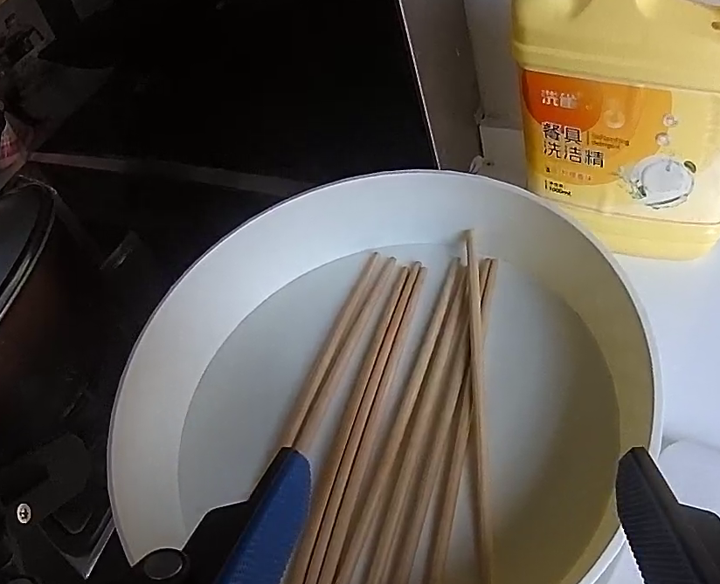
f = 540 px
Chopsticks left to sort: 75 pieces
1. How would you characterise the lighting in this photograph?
The lighting is uneven, with a very dark area on the left and a brighter area on the right.
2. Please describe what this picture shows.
A gripper's two fingers extend over a round white vessel holding several thin wooden sticks that resemble chopsticks, with a dark surface to the left and a yellow container to the upper right.
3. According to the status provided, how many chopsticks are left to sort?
There are 75 chopsticks left to sort.
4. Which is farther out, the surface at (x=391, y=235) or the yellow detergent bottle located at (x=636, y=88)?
The surface at (x=391, y=235).
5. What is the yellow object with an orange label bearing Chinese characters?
A container of dish detergent.
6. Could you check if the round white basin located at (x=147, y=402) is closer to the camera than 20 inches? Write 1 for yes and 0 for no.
1
